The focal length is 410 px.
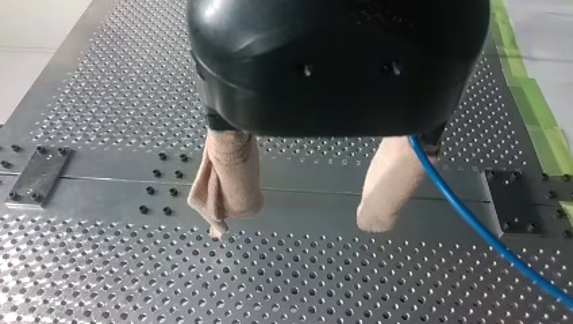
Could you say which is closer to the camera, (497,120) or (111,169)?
(111,169)

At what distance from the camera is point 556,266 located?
48.1cm

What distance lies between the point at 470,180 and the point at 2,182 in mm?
632

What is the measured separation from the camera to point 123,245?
49.4 cm

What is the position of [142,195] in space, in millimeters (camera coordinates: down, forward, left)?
(27, 540, 195)

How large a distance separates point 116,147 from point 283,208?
0.858 ft

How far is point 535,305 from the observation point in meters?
0.451

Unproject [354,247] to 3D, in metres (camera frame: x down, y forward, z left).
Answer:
(0.088, 0.493, -0.076)

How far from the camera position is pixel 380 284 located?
1.528 ft

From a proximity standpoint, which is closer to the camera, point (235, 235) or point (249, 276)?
point (249, 276)

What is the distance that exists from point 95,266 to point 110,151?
0.595ft

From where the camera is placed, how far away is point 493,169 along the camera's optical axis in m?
0.572

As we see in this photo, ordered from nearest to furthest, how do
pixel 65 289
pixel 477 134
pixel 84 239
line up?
pixel 65 289, pixel 84 239, pixel 477 134

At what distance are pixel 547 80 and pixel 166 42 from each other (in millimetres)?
670

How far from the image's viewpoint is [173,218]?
1.700 ft

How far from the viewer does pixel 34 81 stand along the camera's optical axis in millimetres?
688

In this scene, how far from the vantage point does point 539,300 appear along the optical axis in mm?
455

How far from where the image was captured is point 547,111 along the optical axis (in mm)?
647

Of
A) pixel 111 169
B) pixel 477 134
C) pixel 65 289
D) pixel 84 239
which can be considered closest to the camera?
pixel 65 289

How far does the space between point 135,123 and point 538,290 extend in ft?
1.894

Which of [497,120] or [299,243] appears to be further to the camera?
[497,120]

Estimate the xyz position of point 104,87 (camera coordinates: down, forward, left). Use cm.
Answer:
(-14.4, 67.7, 30.6)

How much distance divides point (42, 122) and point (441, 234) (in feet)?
1.945
